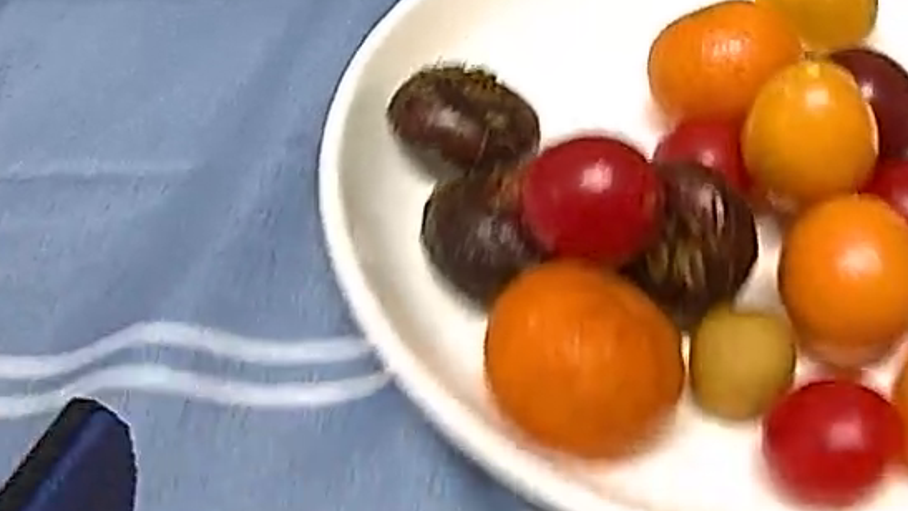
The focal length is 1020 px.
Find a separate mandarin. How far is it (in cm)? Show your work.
Position in the image: (585, 357)
Edge pixels: (507, 287), (653, 434)
Size in pixels = sqrt((653 - 507)^2 + (434 - 287)^2) = 207 px
True size ≈ 4.4 cm
Distance from the camera = focal length * true size / size in pixels = 1020 * 4.4 / 207 = 21.7 cm
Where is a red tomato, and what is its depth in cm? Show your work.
Position in the image: (593, 191)
Edge pixels: (521, 185), (659, 210)
Size in pixels = sqrt((659 - 521)^2 + (210 - 185)^2) = 140 px
True size ≈ 3.1 cm
Distance from the camera = focal length * true size / size in pixels = 1020 * 3.1 / 140 = 22.6 cm
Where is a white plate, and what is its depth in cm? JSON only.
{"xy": [565, 5], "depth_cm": 34.1}
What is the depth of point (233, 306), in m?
0.259
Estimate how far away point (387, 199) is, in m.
0.266
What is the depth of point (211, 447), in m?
0.227
